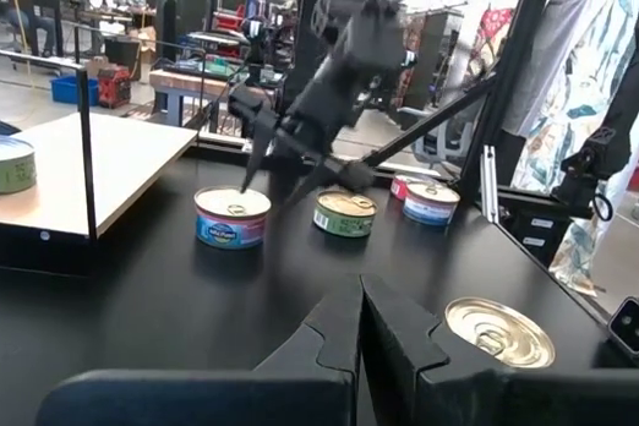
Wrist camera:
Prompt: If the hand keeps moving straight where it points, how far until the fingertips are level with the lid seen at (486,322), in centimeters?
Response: 18.0

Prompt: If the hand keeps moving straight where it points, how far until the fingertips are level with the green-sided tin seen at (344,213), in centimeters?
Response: 39.5

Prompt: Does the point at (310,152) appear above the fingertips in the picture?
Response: yes

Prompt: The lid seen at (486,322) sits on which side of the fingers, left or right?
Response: right

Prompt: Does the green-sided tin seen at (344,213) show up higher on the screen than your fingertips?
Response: yes

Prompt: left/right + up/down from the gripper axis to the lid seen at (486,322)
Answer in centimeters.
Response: 11.9 right and 13.0 down

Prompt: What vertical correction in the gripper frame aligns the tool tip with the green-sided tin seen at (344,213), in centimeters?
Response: 10.8 down

